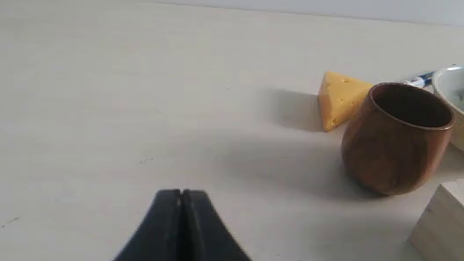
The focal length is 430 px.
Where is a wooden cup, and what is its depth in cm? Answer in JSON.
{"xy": [398, 138], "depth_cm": 33.1}
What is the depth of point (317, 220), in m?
0.340
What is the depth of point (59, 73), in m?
0.492
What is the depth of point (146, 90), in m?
0.478
